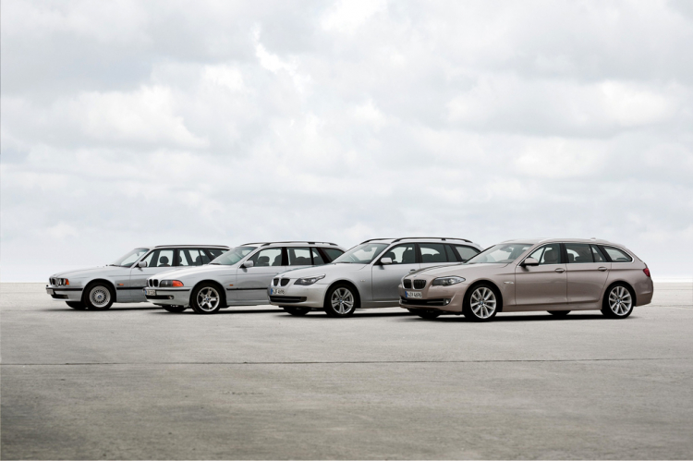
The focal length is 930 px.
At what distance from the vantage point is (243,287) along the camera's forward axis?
21.9 m

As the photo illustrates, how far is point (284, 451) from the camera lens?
6156 mm

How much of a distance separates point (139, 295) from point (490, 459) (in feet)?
60.9

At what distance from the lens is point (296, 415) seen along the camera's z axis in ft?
24.6

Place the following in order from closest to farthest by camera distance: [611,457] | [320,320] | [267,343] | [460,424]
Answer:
1. [611,457]
2. [460,424]
3. [267,343]
4. [320,320]

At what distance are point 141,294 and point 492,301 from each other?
9.51 meters

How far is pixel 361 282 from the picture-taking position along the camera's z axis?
20062 mm

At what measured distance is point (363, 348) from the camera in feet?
42.3

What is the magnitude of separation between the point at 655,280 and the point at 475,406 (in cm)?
4944

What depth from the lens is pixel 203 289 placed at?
21.7 metres

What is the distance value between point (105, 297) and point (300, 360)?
13105mm

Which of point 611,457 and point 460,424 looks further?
point 460,424

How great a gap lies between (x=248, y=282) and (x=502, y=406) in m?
14.5

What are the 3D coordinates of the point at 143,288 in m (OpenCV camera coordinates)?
(-5.12, 1.47, 23.55)

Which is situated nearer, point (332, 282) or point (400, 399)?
point (400, 399)

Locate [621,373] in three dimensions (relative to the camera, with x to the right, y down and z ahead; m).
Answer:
(3.01, 1.57, 10.20)

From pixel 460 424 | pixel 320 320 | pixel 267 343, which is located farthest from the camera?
pixel 320 320

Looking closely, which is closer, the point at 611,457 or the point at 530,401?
the point at 611,457

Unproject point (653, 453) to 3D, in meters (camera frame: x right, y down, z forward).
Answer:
(2.03, 1.47, 6.15)

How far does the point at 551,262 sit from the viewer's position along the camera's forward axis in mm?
19047

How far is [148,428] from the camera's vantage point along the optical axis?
6934 millimetres

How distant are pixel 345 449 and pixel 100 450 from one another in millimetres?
1618

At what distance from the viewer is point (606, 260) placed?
771 inches
